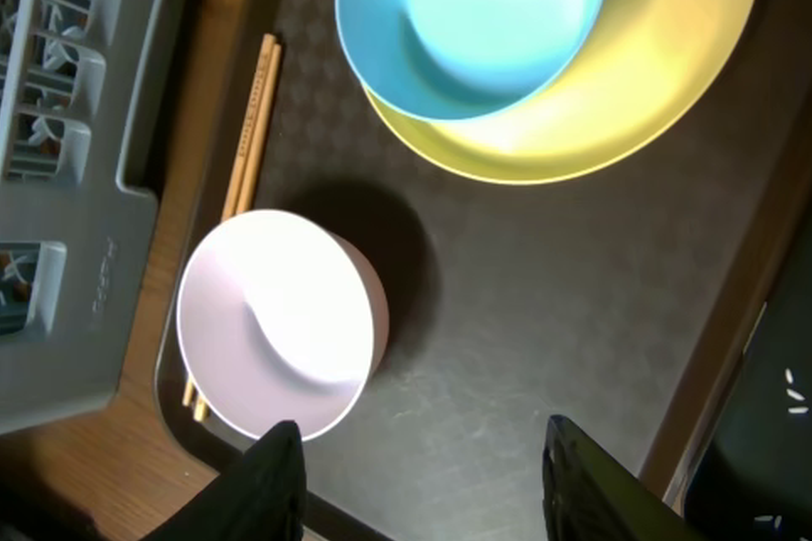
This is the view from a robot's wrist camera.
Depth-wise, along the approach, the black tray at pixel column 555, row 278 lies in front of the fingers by 17 centimeters.
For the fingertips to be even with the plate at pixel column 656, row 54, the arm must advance 19 centimeters.
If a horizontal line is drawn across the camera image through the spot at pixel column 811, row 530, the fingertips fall above it.
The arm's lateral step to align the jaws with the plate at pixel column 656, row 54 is 11 centimeters right.
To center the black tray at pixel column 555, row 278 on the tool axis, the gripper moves 7 centimeters right and 5 centimeters down.
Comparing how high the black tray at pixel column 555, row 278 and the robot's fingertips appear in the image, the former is higher.
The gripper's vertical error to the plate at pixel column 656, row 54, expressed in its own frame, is 6 centimeters up.
